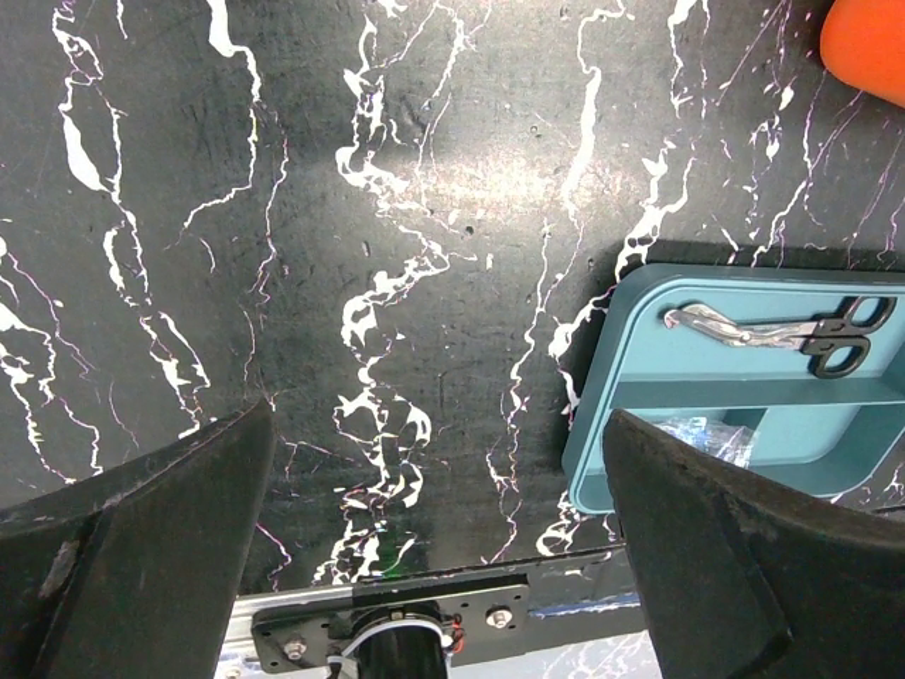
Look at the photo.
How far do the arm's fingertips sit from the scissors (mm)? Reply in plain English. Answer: 278 mm.
